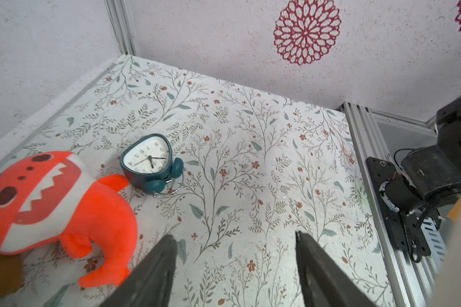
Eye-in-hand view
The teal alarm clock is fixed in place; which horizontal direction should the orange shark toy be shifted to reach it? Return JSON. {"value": "right"}
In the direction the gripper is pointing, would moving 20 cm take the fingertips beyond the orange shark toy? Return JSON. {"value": true}
